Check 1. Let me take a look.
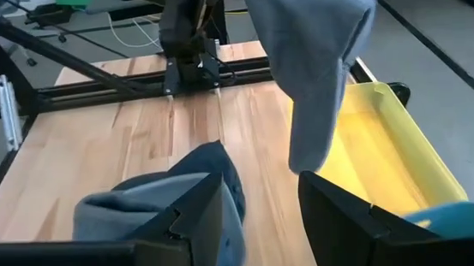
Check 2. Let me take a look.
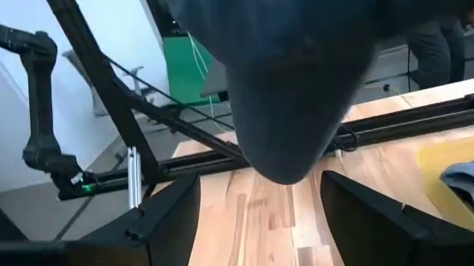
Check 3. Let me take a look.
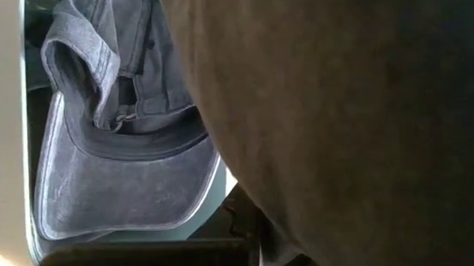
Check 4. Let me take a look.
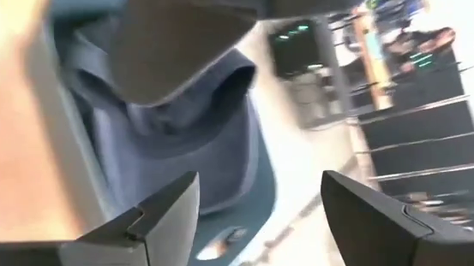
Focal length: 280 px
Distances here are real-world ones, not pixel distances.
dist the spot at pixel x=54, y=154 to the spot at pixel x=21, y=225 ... 0.2 ft
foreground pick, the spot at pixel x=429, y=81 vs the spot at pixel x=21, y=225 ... the spot at pixel x=21, y=225
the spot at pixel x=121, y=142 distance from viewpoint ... 0.8 ft
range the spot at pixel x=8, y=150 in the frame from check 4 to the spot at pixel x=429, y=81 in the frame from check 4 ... 11.3 ft
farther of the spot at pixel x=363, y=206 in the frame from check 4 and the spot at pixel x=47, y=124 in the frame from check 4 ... the spot at pixel x=47, y=124 in the frame from check 4
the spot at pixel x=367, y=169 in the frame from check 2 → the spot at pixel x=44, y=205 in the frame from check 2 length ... 10.0 ft
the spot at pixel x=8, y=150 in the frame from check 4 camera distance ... 0.7 ft
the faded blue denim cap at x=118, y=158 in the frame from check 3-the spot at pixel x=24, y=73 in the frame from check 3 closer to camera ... the spot at pixel x=24, y=73 in the frame from check 3
